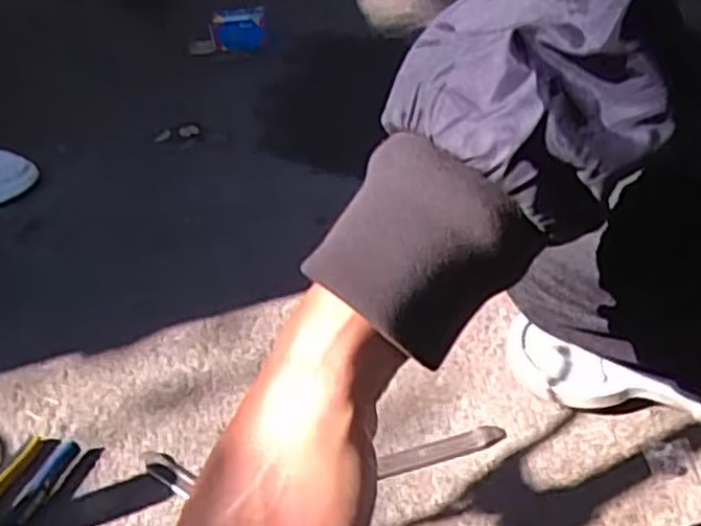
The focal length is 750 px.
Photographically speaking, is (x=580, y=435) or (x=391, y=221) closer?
(x=391, y=221)

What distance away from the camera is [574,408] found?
2.184 ft

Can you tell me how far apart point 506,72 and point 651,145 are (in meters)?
0.068

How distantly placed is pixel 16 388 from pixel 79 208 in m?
0.317

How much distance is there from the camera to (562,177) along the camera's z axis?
28.8 centimetres

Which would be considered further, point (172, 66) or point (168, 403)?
point (172, 66)

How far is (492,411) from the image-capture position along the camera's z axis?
0.688m

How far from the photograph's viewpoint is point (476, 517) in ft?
1.973

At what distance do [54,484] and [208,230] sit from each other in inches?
15.68

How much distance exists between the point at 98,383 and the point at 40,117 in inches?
42.79

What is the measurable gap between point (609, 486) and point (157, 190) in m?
0.656

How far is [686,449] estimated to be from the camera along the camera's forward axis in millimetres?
633

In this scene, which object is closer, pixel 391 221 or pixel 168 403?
pixel 391 221

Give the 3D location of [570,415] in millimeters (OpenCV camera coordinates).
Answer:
(194, 134, 669)

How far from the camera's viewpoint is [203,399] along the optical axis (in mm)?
729

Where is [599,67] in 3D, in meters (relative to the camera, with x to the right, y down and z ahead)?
(0.090, -0.071, 0.273)

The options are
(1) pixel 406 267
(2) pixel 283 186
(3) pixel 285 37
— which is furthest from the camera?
(3) pixel 285 37

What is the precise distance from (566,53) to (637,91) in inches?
1.30

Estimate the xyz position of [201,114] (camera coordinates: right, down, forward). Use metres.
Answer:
(-0.288, -0.286, 1.446)

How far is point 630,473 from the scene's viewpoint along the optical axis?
62.6 centimetres

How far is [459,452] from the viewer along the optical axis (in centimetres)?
65.2

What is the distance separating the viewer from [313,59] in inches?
55.53

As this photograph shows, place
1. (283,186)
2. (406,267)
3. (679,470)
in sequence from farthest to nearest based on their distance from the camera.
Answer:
(283,186), (679,470), (406,267)
